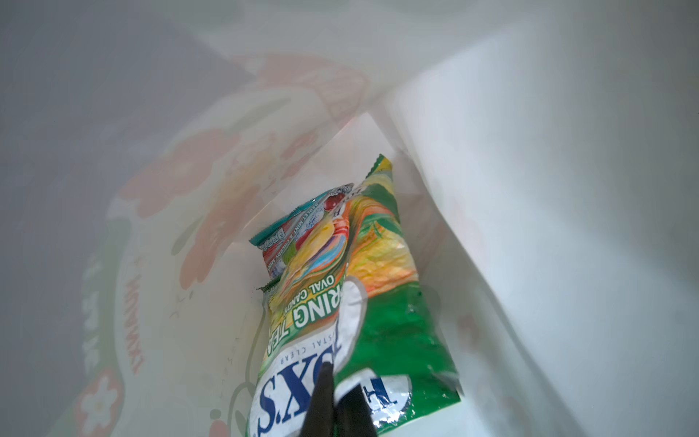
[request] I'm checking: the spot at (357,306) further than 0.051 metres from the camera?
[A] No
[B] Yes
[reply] [B] Yes
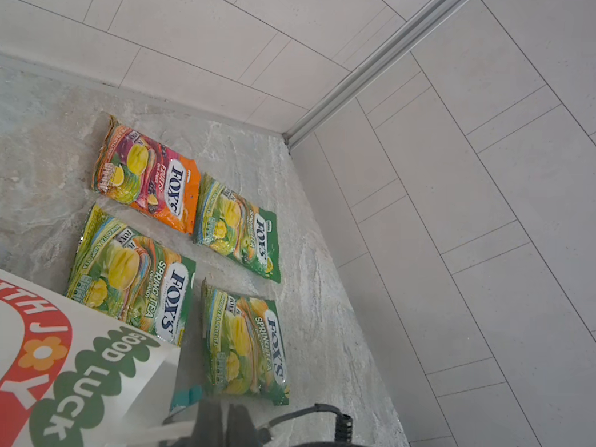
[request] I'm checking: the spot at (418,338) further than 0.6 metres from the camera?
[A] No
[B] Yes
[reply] [B] Yes
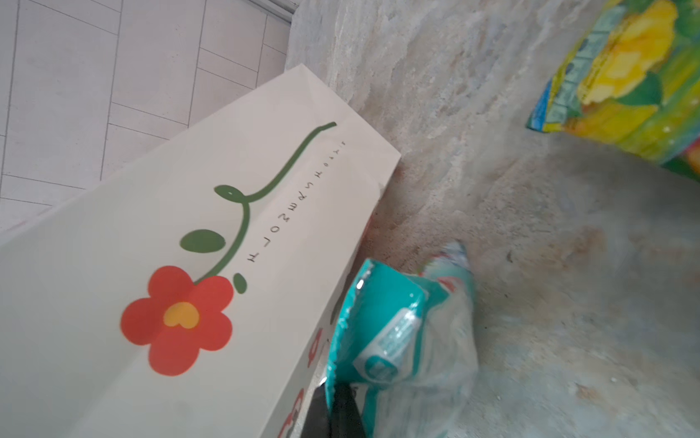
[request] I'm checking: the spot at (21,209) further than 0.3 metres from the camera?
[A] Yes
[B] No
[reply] [A] Yes
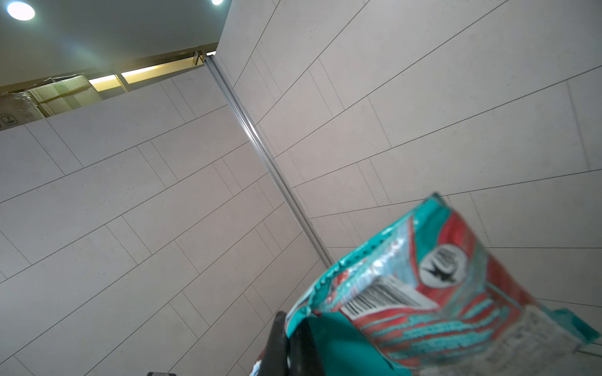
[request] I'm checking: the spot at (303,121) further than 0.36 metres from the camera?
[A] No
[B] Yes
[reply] [B] Yes
